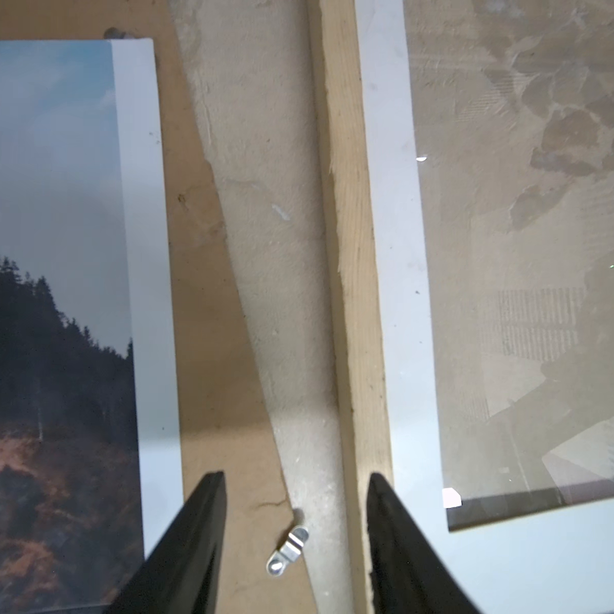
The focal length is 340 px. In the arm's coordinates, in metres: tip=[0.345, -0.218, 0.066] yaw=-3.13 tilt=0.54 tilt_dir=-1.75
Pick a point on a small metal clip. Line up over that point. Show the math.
Small metal clip: at (288, 549)
Going straight down, the gripper lands at: (276, 432)
Error right in the picture ≈ 0.005 m
Error up in the picture ≈ -0.045 m
Picture right, in the arm's axes = (cos(yaw), sin(yaw)) = (cos(-3.13), sin(-3.13)) = (-1.000, -0.012)
Picture up, in the arm's axes = (-sin(yaw), cos(yaw)) = (0.012, -1.000)
Move = error right · picture right + error up · picture up = 0.005 · (-1.000, -0.012) + (-0.045) · (0.012, -1.000) = (-0.006, 0.045) m
Target = tip + move = (0.345, -0.218) + (-0.006, 0.045) = (0.339, -0.173) m
Distance to move = √((-0.006)² + 0.045²) = 0.045 m
Lined up before moving (within 0.02 m)? 0.045 ≥ 0.02, so no
